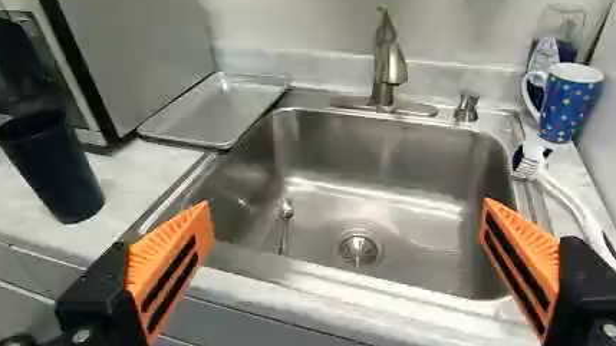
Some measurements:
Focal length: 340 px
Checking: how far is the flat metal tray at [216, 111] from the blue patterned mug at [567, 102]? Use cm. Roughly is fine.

74 centimeters

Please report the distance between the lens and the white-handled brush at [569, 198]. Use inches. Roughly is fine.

21 inches

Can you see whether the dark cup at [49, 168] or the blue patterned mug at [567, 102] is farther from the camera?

The blue patterned mug

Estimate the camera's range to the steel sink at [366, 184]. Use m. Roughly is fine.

0.84 meters

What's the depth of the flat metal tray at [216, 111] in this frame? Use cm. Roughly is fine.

81 centimeters

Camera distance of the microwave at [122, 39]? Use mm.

659 millimeters

